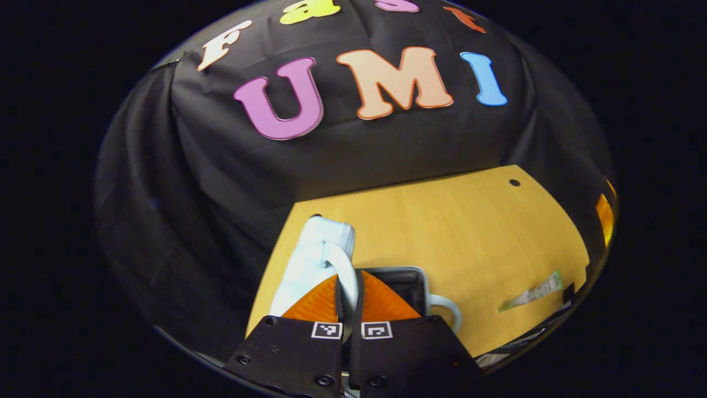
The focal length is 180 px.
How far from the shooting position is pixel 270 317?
0.059 meters

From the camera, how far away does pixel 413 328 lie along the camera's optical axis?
0.055 metres

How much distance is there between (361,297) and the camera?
0.094 m

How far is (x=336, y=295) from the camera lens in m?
0.096

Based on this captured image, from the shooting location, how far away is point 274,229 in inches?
24.77

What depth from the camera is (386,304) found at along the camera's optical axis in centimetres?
8.5

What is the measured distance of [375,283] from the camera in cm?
11.4

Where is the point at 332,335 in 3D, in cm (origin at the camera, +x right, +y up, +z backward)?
(-0.8, -6.3, -5.3)

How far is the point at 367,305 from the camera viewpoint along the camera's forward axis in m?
0.085

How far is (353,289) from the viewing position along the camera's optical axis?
0.104m
